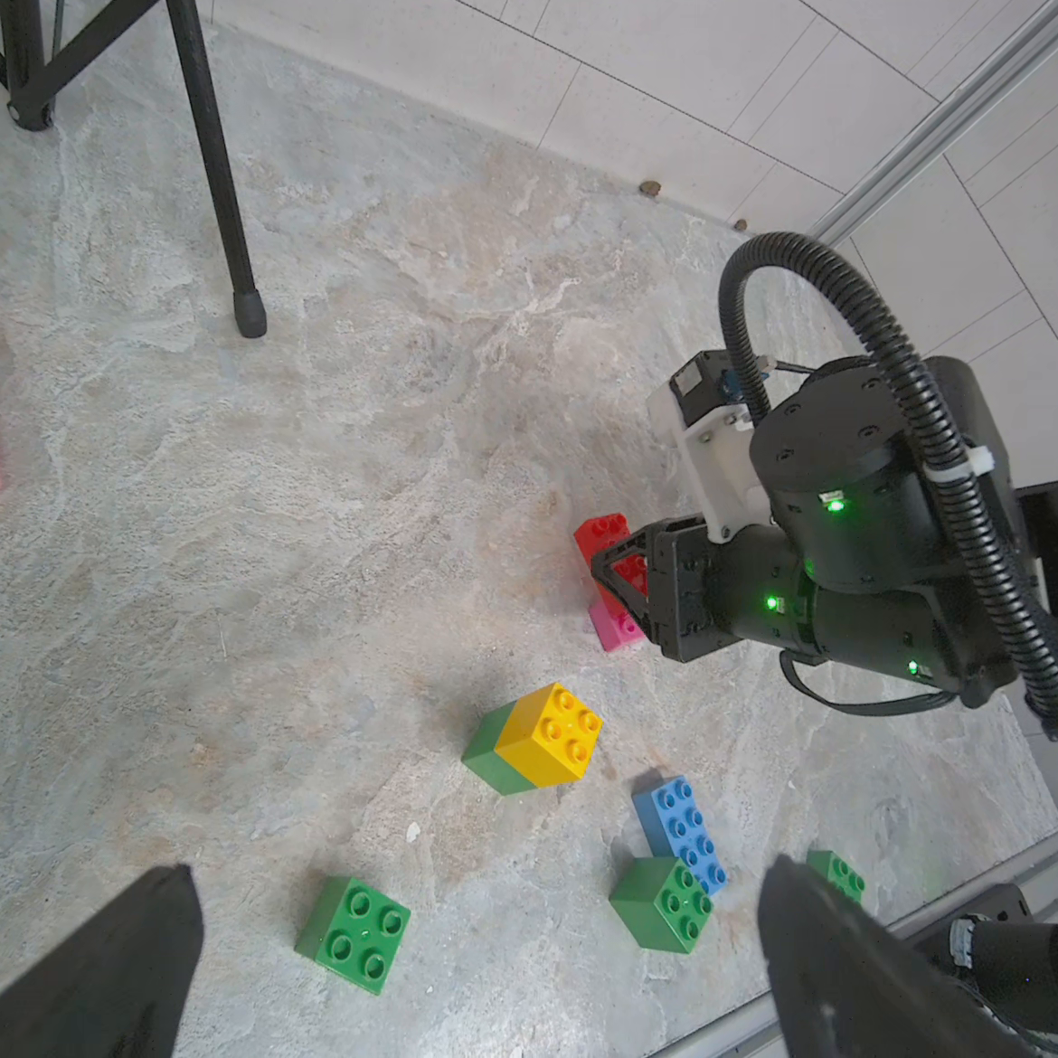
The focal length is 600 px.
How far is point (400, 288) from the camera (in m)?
0.45
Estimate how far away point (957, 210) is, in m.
0.71
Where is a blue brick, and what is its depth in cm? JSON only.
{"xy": [672, 818], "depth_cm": 35.8}
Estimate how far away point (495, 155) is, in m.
0.58
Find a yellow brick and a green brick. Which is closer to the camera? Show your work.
Yellow brick: pixel (551, 728), depth: about 28.2 cm
Green brick: pixel (358, 924), depth: about 24.9 cm
Depths: 24.9 < 28.2
Answer: green brick
